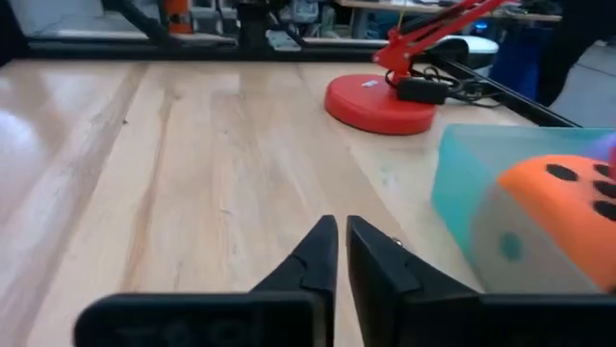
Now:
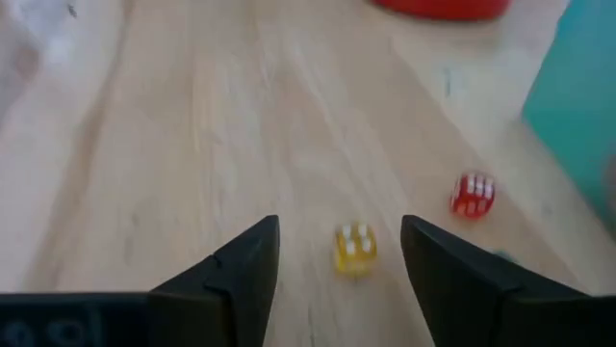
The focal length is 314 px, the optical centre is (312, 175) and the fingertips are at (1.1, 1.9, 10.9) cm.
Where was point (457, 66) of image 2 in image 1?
[393, 166]
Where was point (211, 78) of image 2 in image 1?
[225, 172]
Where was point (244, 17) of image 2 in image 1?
[247, 128]
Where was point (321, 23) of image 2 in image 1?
[301, 134]
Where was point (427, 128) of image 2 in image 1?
[369, 208]
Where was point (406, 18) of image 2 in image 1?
[360, 133]
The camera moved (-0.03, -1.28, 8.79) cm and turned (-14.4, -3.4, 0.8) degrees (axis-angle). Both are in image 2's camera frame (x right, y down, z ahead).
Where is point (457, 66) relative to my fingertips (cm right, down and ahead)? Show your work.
Same point in image 1: (393, 166)
Lens distortion: small
Corrected for the turn = (393, 166) rotated by (14.4, 3.4, -0.8) degrees = (416, 82)
Parallax in x = 416 - 457 = -41 px
Pixels from centre = 416 - 312 = 104 px
Depth = (focal length * move right - pixels from centre * move ahead) / parallax = (314 * (-0.03) - 104 * 8.79) / (-41) = (-9.42 - 914.16) / (-41) = -923.58 / (-41) = 22.5 cm
Right of the camera = (x - centre x) * depth / focal length = (457 - 312) * 22.5 / 314 = 10.4 cm
Down from the camera = (y - centre y) * depth / focal length = (66 - 175) * 22.5 / 314 = -7.8 cm
From the fingertips = (right, down, depth) - fingertips = (10.4, -7.8, 22.5) - (1.1, 1.9, 10.9) = (9.3, -9.7, 11.6) cm
Between the fingers? no
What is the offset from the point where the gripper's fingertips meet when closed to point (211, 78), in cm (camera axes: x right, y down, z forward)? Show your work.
Same point in image 1: (225, 172)
Lens distortion: small
Corrected for the turn = (225, 172) rotated by (14.4, 3.4, -0.8) degrees = (242, 93)
Parallax in x = 242 - 211 = 31 px
Pixels from centre = 242 - 312 = -70 px
Depth = (focal length * move right - pixels from centre * move ahead) / parallax = (314 * (-0.03) - (-70) * 8.79) / 31 = (-9.42 - (-615.3)) / 31 = 605.88 / 31 = 19.5 cm
Right of the camera = (x - centre x) * depth / focal length = (211 - 312) * 19.5 / 314 = -6.3 cm
Down from the camera = (y - centre y) * depth / focal length = (78 - 175) * 19.5 / 314 = -6.0 cm
From the fingertips = (right, down, depth) - fingertips = (-6.3, -6.0, 19.5) - (1.1, 1.9, 10.9) = (-7.4, -7.9, 8.6) cm
Between the fingers? no
